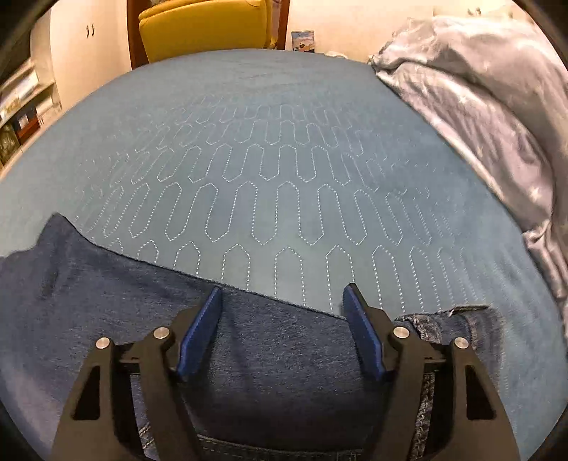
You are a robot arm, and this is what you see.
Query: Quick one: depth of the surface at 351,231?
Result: 180 millimeters
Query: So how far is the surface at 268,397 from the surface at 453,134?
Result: 528 millimeters
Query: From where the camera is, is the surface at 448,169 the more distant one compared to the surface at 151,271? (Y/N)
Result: Y
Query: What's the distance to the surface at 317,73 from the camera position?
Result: 537 millimeters
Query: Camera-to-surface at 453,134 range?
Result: 326 millimeters
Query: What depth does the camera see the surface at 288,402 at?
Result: 83 millimeters
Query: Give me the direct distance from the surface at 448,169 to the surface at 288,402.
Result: 383 millimeters
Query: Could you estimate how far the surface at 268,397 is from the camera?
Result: 85 millimeters
